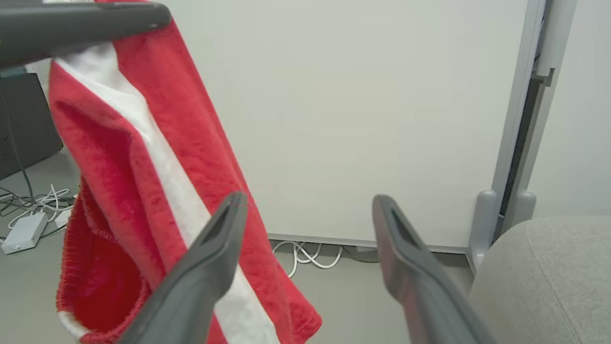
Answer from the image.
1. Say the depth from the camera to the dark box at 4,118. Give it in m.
1.57 m.
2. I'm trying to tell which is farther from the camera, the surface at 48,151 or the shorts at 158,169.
The surface at 48,151.
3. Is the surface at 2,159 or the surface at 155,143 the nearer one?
The surface at 155,143.
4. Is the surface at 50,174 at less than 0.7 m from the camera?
No.
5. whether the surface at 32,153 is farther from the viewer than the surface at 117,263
Yes.
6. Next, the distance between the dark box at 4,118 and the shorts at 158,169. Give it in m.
2.06 m.
